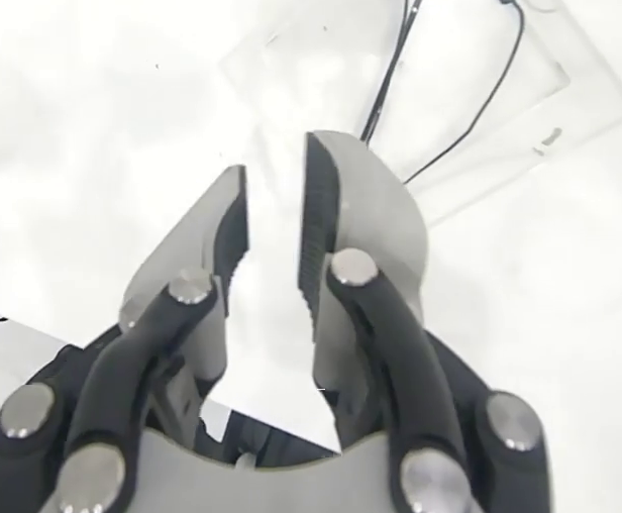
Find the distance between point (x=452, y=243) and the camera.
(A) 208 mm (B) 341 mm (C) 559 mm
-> (A)
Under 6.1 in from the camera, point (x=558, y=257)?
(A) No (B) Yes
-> (A)
